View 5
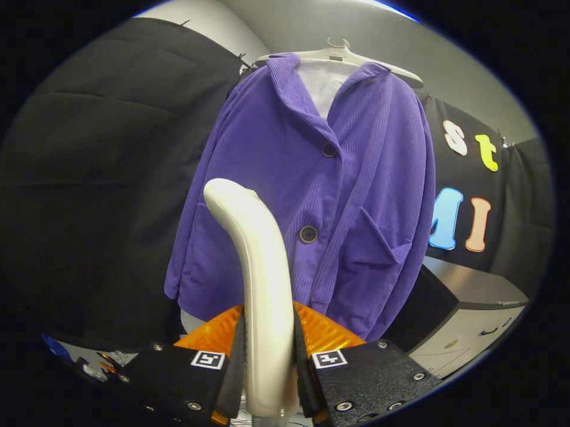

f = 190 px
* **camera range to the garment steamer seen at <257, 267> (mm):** 115
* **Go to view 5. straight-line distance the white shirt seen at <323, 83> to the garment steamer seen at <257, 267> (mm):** 338
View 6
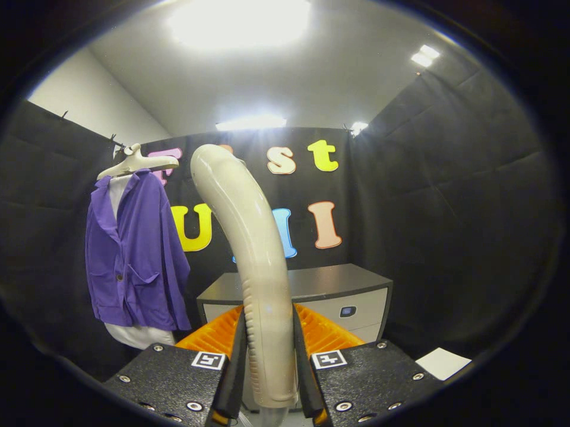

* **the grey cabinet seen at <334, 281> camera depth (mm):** 547
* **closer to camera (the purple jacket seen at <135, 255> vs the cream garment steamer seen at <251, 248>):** cream garment steamer
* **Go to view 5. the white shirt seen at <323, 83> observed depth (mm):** 257
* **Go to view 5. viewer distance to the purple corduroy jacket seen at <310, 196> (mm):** 228
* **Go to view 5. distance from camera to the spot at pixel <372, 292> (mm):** 217
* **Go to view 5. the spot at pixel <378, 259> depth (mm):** 202
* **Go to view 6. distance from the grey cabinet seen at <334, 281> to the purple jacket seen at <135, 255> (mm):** 599
